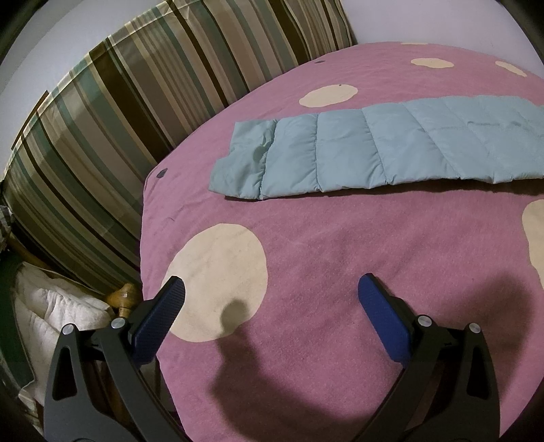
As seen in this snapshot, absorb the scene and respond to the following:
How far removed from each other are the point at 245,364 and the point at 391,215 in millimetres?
125

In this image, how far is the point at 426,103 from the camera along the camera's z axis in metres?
0.16

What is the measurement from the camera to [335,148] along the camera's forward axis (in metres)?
0.16

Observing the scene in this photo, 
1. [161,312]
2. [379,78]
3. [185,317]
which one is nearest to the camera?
[161,312]

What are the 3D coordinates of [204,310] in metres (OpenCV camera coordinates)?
(-0.045, 0.062, 0.130)

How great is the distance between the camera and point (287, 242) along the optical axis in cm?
13.9

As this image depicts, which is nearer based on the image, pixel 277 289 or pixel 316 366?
pixel 316 366

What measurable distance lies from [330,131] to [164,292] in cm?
18.9

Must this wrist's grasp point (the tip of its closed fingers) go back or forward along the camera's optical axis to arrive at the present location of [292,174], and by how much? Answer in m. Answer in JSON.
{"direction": "forward", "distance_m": 0.037}

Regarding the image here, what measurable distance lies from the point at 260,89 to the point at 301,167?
1.593 feet

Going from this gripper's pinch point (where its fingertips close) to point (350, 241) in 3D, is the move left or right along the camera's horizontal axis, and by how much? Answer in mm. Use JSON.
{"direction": "right", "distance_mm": 48}

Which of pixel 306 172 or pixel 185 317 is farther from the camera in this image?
pixel 306 172

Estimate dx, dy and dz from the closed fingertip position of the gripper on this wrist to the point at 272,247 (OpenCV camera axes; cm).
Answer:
(0.2, -1.6, 1.1)

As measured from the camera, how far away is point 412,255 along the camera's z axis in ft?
0.31

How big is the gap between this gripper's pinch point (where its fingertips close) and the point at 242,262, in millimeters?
24

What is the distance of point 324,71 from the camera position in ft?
1.34

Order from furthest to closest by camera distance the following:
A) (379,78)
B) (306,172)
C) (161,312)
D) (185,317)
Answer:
(379,78)
(306,172)
(185,317)
(161,312)

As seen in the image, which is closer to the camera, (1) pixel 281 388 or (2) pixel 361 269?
(1) pixel 281 388

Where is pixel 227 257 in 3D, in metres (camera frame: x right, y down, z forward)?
(-0.032, 0.028, 0.153)

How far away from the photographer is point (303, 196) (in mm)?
160

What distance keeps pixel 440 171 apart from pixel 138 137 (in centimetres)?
63.1

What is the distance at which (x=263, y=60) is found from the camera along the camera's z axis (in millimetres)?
527

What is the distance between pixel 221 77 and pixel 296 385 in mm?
677

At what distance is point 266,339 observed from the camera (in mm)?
102

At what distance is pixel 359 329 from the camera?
0.09m

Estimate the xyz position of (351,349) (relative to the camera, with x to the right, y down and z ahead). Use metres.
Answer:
(0.039, 0.062, 0.081)

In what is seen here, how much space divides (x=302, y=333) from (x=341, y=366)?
2.8cm
